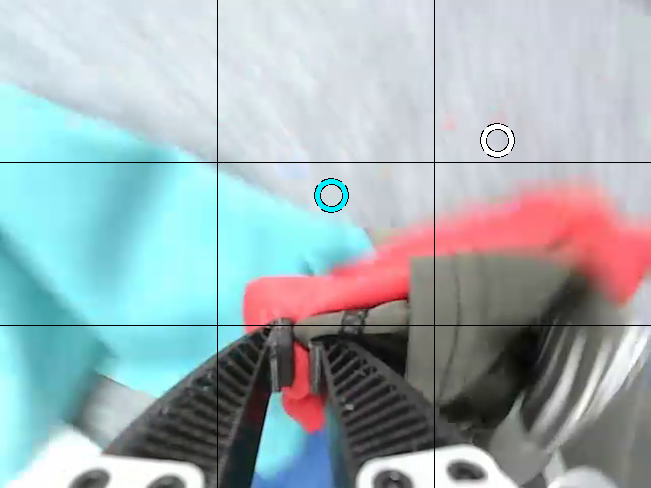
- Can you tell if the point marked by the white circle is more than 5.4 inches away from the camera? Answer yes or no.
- yes
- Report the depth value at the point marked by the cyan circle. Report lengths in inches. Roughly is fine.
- approx. 9 inches
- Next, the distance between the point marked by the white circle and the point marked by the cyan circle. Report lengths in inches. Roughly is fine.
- approx. 4 inches
